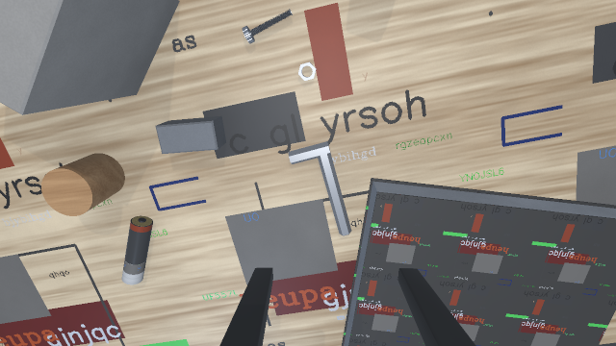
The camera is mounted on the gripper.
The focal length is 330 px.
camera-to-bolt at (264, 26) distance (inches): 8
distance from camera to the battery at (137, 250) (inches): 9
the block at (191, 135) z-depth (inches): 8
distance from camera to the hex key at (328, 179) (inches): 9
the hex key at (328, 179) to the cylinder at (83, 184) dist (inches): 6
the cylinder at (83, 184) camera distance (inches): 8
